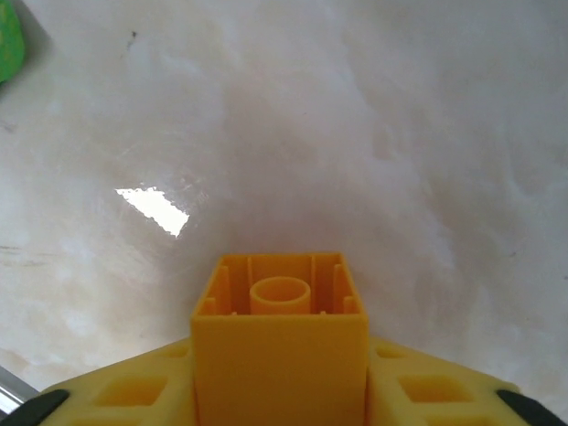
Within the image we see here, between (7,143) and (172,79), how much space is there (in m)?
0.045

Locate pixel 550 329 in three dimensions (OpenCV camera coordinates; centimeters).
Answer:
(7.2, 3.2, 9.7)

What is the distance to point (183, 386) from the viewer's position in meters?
0.065

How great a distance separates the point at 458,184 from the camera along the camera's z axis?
3.45 inches

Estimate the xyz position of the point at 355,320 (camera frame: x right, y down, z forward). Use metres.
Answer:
(0.012, 0.019, 0.062)

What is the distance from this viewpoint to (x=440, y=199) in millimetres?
89

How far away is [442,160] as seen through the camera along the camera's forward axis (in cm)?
8.6

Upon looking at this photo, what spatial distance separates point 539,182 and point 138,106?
3.86 inches

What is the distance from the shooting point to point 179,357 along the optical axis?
7.6 centimetres

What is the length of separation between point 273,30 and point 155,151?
0.039 m

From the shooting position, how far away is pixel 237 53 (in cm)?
8.1

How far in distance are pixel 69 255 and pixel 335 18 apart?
0.088 metres

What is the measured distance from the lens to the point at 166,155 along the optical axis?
8.7cm

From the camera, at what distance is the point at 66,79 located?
0.273 ft

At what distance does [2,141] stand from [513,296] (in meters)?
0.136

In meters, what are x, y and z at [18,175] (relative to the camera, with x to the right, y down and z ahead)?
(-0.067, -0.010, 0.089)

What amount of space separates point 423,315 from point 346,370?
0.137 feet

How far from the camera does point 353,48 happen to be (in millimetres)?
81
